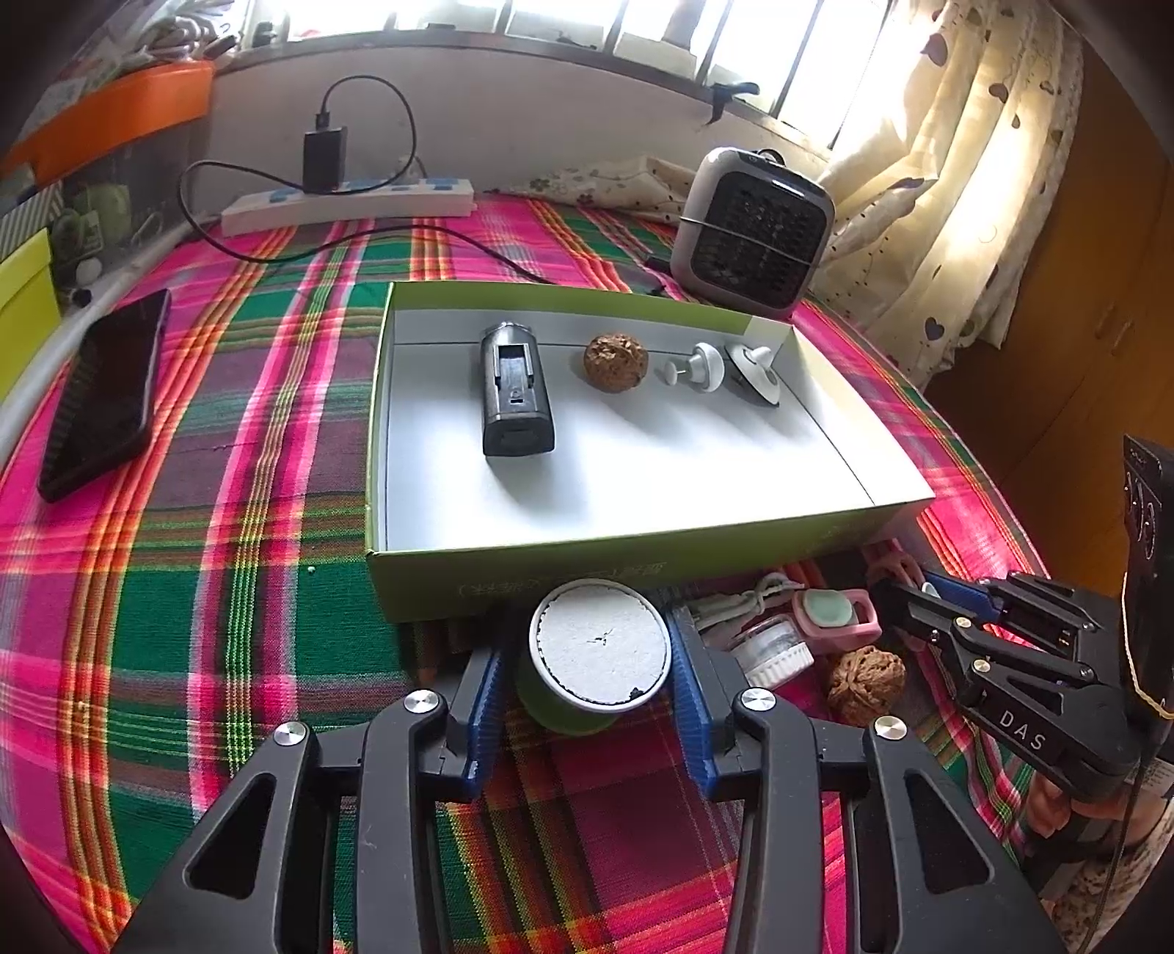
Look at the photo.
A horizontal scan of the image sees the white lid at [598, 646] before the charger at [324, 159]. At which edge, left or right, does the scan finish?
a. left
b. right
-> a.
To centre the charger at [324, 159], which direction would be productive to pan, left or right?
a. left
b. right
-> a.
